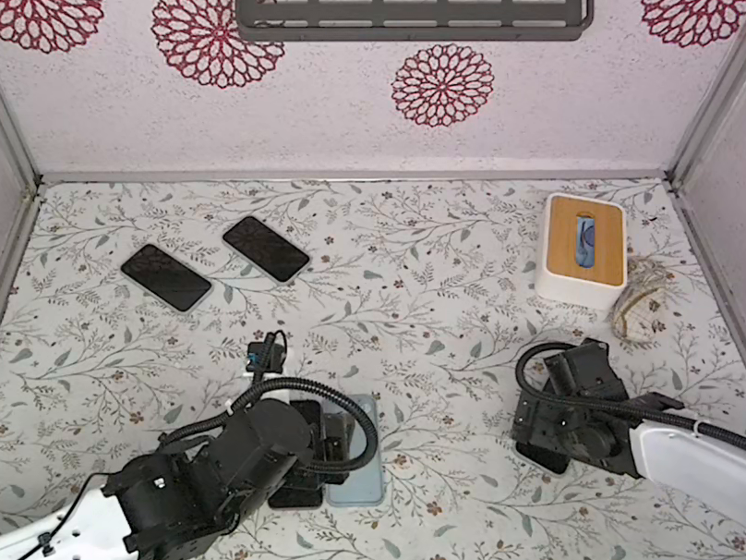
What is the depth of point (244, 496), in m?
0.580
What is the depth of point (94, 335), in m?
1.030
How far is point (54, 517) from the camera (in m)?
0.513
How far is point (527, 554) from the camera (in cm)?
83.7
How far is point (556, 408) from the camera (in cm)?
84.3
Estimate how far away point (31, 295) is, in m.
1.081
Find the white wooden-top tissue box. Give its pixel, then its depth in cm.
(585, 239), 110.5 cm
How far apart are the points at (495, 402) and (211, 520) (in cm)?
51.5
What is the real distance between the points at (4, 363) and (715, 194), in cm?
120.5
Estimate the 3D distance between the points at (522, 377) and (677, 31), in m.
0.644
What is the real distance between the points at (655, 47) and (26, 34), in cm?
98.0
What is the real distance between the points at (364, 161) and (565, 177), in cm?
36.6
